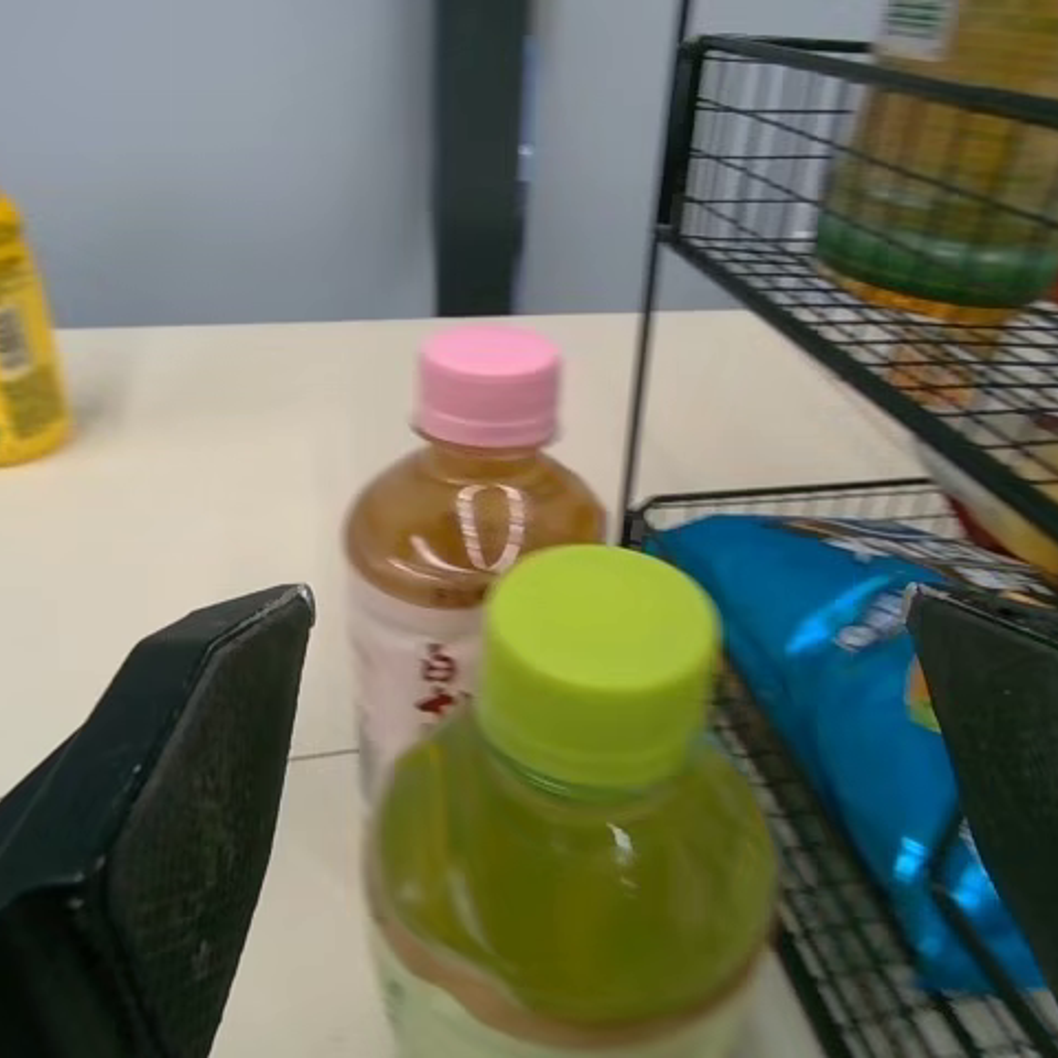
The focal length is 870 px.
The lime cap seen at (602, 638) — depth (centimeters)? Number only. 10.5
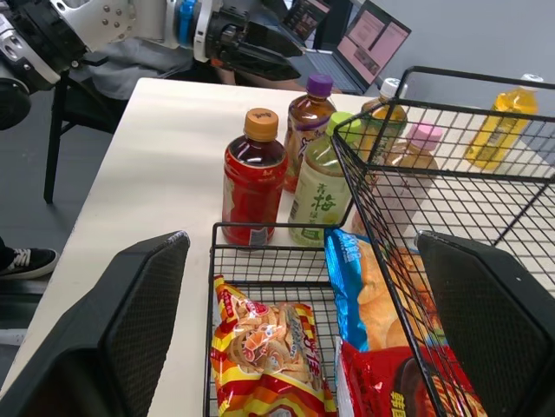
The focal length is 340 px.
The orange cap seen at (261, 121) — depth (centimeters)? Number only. 28.8
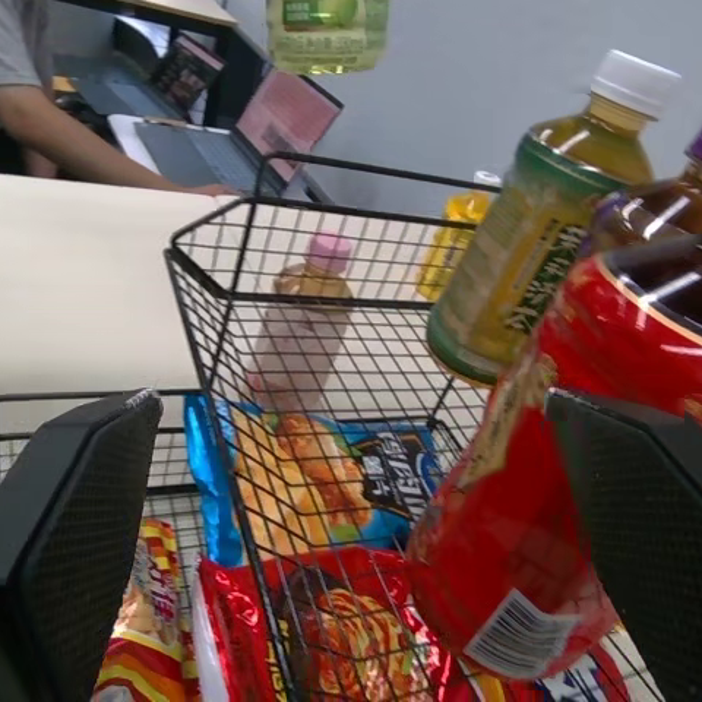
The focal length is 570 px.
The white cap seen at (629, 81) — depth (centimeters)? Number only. 21.2
